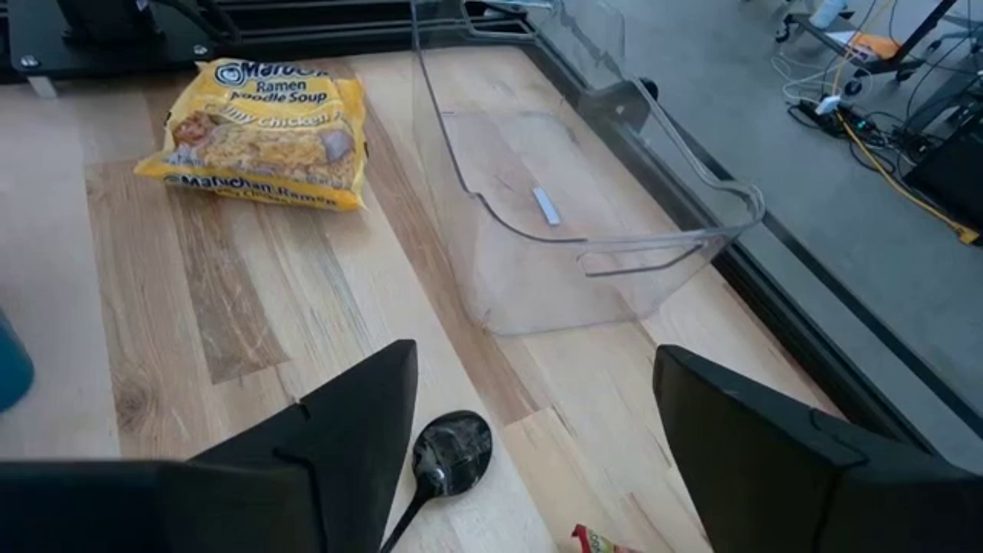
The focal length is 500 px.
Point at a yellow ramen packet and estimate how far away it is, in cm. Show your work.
Position in the image: (264, 140)
Edge pixels: (169, 118), (364, 145)
Apparent span = √((364 − 169)² + (145 − 118)²) = 197 px
Actual span ≈ 12.9 cm
Distance from the camera = focal length × actual span ÷ apparent span = 500 × 12.9 ÷ 197 = 32.7 cm
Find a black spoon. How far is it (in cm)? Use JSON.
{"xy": [452, 447], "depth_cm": 26.2}
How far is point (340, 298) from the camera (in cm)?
31.4
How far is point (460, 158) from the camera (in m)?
0.415
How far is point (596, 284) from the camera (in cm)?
28.4
